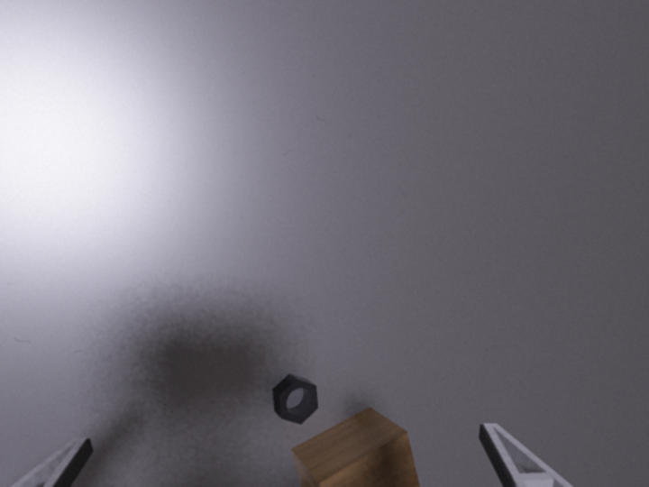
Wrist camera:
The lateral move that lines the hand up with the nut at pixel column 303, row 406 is 0.1 cm right.
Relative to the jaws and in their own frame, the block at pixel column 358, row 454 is 2.6 cm right, 7.0 cm down and 6.4 cm forward.
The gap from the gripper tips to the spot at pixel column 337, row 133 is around 15.5 cm.
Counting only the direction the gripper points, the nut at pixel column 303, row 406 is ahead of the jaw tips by 8.3 cm.
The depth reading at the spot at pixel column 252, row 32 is 19.6 cm.
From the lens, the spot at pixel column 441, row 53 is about 24.7 cm away.
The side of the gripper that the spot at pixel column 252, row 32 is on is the left.
